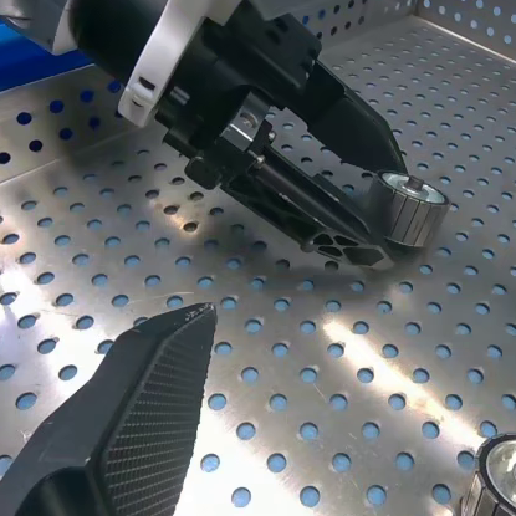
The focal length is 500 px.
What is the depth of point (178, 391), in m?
0.08
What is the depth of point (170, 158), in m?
0.27
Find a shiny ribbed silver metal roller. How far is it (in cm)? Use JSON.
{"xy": [409, 208], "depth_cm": 21.9}
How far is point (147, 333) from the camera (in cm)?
7.9
